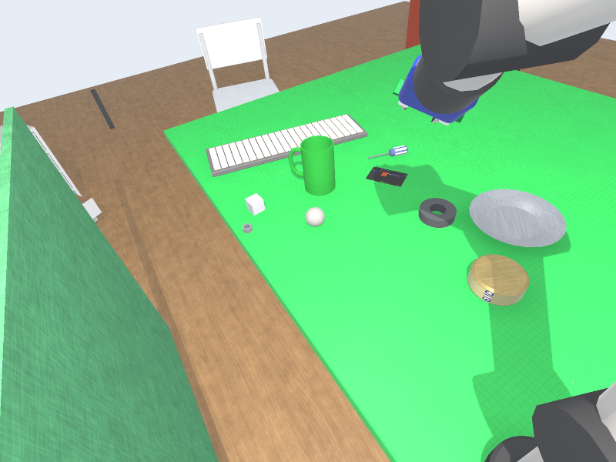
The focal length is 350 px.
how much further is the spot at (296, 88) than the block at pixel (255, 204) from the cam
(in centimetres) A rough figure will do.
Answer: The spot at (296, 88) sits 50 cm further back.
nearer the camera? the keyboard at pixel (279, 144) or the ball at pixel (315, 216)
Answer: It looks like the ball is nearer.
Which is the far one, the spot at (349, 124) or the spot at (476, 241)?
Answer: My answer is the spot at (349, 124).
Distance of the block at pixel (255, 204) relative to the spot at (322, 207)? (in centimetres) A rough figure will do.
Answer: Around 15 cm, point to point.
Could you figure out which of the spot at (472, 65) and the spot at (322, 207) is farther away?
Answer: The spot at (322, 207), by depth.
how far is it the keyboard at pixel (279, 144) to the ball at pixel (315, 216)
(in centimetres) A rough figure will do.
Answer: approx 34 cm
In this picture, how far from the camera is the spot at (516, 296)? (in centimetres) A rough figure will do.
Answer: Maybe 53 cm.
